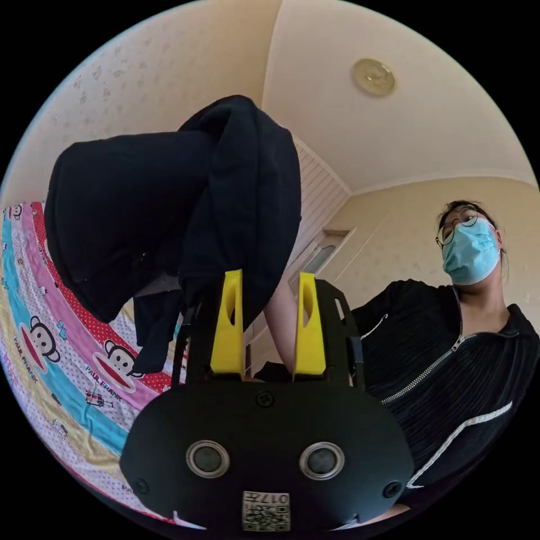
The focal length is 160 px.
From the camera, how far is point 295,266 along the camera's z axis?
10.200ft
